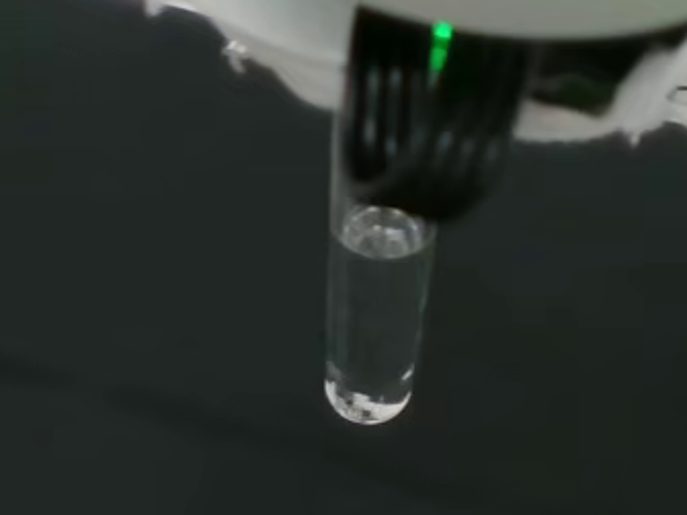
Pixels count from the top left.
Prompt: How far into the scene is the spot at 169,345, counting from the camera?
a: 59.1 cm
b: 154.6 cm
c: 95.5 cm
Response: a: 59.1 cm

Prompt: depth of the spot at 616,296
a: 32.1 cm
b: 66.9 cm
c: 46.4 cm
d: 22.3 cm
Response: b: 66.9 cm

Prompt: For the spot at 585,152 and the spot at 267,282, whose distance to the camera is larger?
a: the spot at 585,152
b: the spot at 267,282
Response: a: the spot at 585,152

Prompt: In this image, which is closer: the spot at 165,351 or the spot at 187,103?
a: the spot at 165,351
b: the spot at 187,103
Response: a: the spot at 165,351

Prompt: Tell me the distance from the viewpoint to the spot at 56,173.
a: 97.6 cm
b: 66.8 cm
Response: b: 66.8 cm

